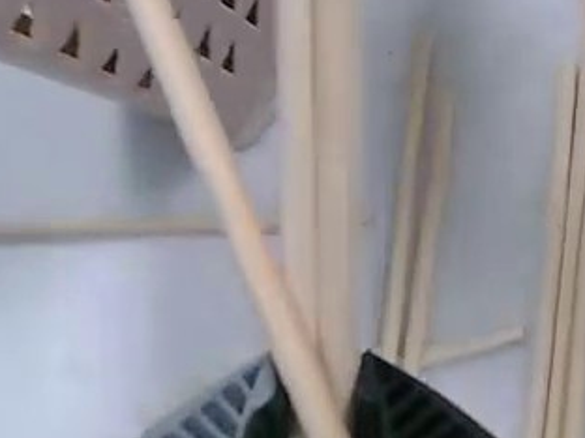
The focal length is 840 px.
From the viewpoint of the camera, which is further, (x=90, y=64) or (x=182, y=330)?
(x=182, y=330)

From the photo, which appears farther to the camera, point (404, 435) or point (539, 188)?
point (539, 188)

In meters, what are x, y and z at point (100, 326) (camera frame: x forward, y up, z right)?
(0.310, -0.039, -0.069)

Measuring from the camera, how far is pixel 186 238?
0.299 metres

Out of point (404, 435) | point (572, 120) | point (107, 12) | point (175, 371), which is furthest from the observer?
point (175, 371)

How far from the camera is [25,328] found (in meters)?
0.324

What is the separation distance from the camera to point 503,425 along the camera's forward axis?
25.0cm

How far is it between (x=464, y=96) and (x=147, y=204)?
4.69 inches

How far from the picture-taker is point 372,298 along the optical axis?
0.889 feet

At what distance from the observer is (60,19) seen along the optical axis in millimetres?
193

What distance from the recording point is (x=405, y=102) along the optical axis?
0.271 metres

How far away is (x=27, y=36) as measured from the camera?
190 mm

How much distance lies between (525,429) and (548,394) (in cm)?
1.3

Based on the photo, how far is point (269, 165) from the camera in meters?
0.289

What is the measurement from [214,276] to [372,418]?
178mm

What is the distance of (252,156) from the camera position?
29.2cm

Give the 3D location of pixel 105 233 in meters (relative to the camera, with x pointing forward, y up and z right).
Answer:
(0.311, -0.005, -0.067)

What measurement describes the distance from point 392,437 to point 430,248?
15.8cm

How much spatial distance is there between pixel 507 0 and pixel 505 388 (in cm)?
12.0

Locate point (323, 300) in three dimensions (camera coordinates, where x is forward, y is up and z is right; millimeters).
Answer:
(123, -12, 5)

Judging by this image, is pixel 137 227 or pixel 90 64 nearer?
pixel 90 64

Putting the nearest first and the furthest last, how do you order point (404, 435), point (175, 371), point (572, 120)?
point (404, 435), point (572, 120), point (175, 371)

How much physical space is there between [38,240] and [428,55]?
0.160m
